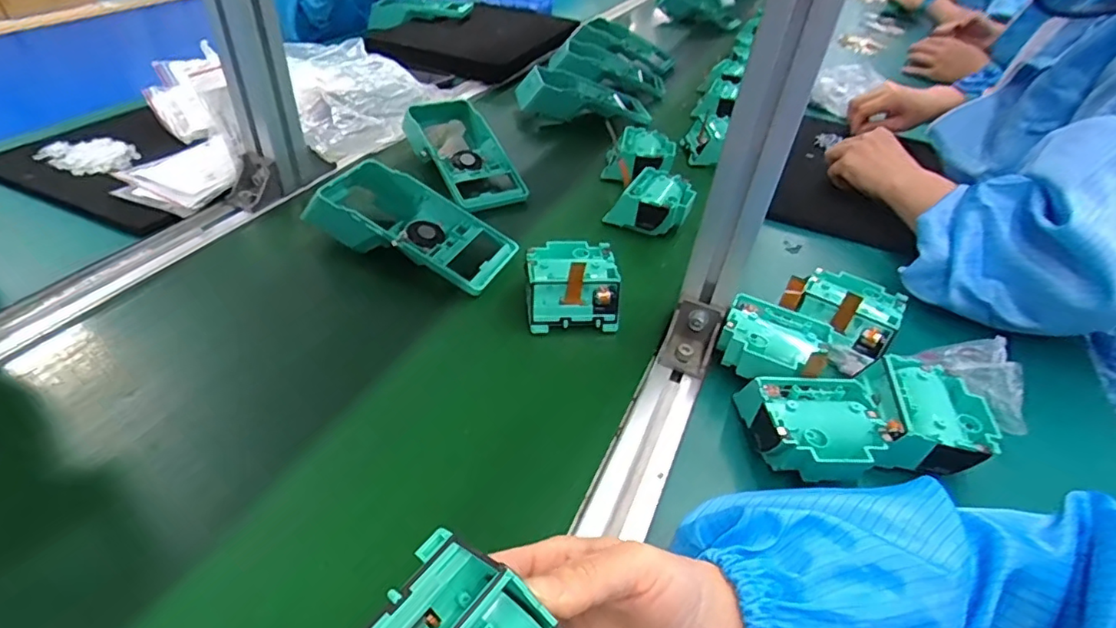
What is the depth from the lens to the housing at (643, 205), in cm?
59.9
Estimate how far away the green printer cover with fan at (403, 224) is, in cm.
52.0
